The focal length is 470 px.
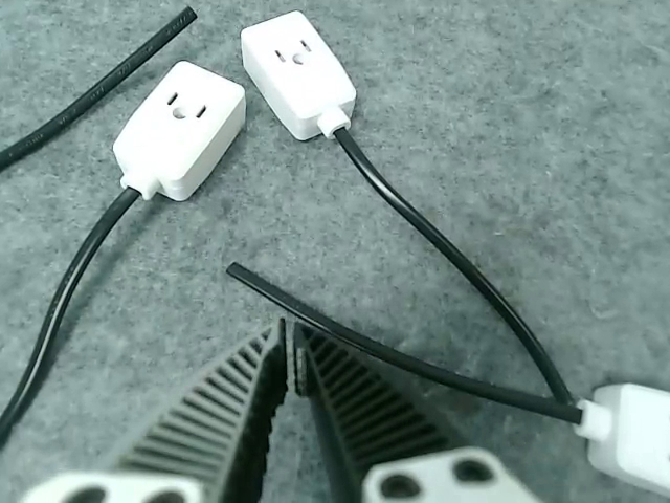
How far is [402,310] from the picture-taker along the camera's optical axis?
0.170 meters

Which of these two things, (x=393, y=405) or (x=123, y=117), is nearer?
(x=393, y=405)

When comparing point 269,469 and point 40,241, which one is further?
point 40,241

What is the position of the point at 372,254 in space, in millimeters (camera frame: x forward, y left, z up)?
(177, -15, 0)

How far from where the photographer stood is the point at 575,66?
228 mm

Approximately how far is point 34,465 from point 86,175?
0.327ft

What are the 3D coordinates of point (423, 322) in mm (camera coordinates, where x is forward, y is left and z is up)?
(169, -32, -25)

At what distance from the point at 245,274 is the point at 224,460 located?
0.092 m

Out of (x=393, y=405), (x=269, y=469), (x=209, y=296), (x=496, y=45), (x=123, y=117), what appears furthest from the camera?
(x=496, y=45)

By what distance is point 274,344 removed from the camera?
11.3 centimetres

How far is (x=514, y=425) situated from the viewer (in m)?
0.159

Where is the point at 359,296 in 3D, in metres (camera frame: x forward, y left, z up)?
(0.170, -0.010, -0.016)

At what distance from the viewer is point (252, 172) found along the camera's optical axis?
0.607ft

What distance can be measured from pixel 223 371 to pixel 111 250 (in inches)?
3.41

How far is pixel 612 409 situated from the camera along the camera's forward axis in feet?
0.499

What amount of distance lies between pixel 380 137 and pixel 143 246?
10.3 cm

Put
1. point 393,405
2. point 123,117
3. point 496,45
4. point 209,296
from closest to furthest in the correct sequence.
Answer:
point 393,405 → point 209,296 → point 123,117 → point 496,45

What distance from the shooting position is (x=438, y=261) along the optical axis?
7.06 inches

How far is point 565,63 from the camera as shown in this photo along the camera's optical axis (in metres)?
0.228

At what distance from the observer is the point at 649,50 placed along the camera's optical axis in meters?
0.239

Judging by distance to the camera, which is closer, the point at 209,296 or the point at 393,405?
the point at 393,405

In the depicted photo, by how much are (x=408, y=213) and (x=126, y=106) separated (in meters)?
0.121

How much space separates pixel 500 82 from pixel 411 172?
0.069m
